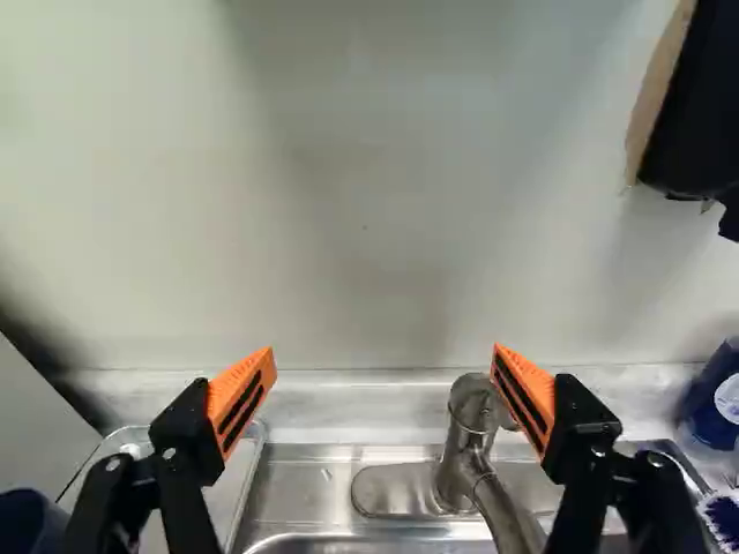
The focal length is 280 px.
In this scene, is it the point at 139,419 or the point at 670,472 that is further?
the point at 139,419

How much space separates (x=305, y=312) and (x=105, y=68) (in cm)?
26.8

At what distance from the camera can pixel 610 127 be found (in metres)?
0.223

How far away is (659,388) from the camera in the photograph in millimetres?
359

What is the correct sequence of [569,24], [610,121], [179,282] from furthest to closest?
[179,282] > [610,121] > [569,24]

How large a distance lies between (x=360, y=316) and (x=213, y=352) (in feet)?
0.698

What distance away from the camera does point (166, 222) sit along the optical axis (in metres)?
0.275

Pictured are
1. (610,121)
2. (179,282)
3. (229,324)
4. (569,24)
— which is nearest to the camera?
(569,24)

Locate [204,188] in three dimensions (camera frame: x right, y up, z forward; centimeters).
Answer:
(-16.3, 9.2, 25.6)

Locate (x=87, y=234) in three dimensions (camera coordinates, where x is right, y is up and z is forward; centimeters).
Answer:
(-30.7, 5.5, 28.4)

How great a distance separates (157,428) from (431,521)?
33.1 cm

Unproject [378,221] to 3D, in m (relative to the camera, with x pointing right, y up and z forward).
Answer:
(-0.002, 0.065, 0.270)

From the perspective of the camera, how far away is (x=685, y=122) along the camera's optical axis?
0.202m

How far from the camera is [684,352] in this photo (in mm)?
360

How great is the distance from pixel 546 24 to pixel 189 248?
1.192ft

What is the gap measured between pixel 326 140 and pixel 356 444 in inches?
15.12

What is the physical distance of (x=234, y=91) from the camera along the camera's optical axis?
215mm

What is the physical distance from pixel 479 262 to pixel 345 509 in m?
0.329

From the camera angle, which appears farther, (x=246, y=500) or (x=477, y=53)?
(x=246, y=500)

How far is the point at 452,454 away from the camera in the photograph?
27.4 centimetres

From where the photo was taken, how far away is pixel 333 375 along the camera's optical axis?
381 millimetres

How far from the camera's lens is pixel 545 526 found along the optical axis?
12.04 inches

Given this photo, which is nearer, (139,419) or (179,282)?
(179,282)
